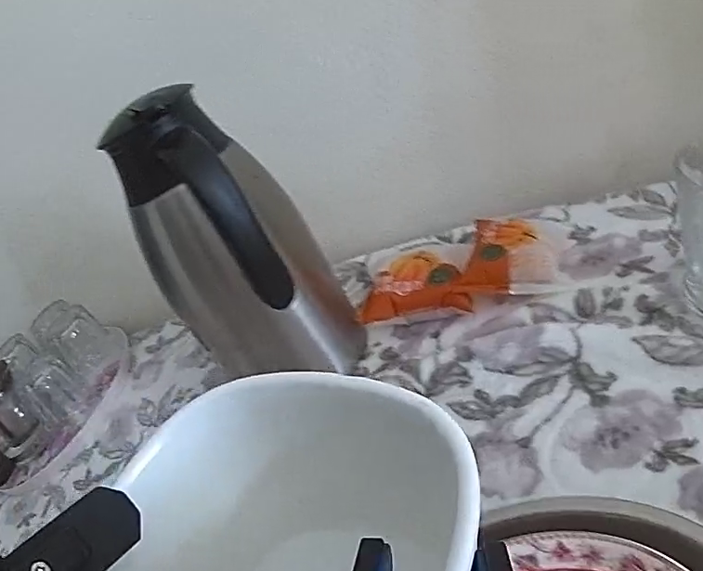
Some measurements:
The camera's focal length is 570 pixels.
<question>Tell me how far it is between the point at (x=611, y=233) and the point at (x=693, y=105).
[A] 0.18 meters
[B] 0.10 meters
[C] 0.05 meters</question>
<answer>A</answer>
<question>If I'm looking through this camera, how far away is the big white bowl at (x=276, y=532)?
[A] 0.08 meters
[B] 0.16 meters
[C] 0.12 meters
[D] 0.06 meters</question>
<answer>B</answer>
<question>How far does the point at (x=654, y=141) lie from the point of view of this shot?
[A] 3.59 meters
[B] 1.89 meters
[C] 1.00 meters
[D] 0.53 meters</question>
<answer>D</answer>
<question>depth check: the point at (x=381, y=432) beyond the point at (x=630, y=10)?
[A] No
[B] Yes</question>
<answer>A</answer>
